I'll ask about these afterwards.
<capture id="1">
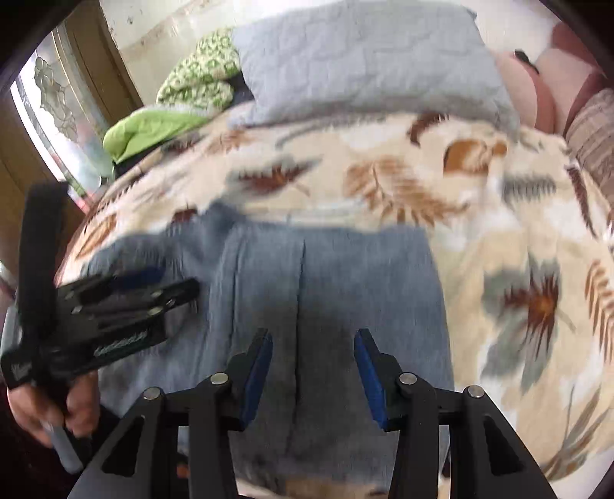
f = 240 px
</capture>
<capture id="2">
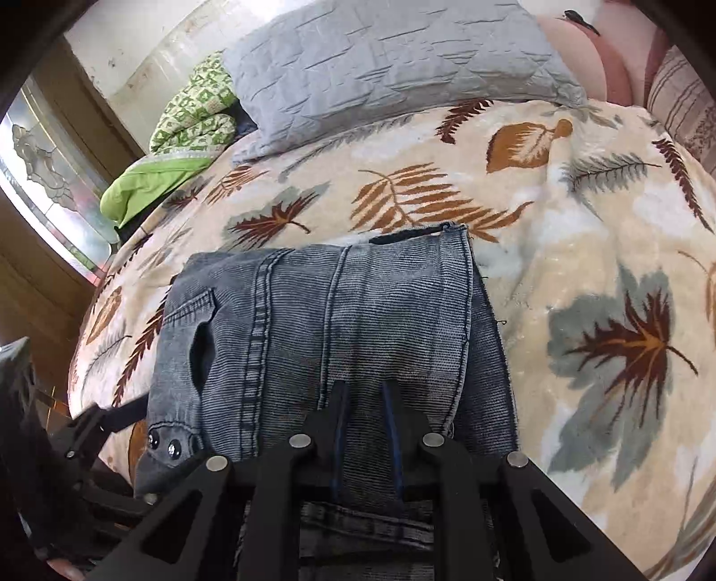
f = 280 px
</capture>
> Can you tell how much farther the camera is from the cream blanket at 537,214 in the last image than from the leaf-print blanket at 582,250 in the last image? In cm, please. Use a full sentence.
The depth of the cream blanket at 537,214 in the last image exceeds that of the leaf-print blanket at 582,250 in the last image by 3.6 centimeters.
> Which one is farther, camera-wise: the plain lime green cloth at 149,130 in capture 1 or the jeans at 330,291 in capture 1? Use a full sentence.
Of the plain lime green cloth at 149,130 in capture 1 and the jeans at 330,291 in capture 1, the one with the larger depth is the plain lime green cloth.
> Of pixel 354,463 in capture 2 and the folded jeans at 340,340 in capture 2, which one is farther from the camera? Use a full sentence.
Seen from the camera, of the folded jeans at 340,340 in capture 2 and pixel 354,463 in capture 2 the further one is the folded jeans at 340,340 in capture 2.
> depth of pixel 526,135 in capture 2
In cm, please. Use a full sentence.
The distance between the lens and pixel 526,135 in capture 2 is 24.5 centimeters.
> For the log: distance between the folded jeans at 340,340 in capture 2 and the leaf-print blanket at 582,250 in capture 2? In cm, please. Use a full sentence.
Between the folded jeans at 340,340 in capture 2 and the leaf-print blanket at 582,250 in capture 2, the distance is 14.7 centimeters.
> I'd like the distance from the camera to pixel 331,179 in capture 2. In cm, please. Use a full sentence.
From where the picture was taken, pixel 331,179 in capture 2 is about 29.8 centimeters away.
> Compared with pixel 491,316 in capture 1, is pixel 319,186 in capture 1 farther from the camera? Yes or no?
Yes.
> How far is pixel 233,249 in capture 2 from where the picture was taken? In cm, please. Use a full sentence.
Pixel 233,249 in capture 2 has a depth from the camera of 28.5 centimeters.
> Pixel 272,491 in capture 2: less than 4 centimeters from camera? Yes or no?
No.
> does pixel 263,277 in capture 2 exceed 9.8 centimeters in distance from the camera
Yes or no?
Yes.
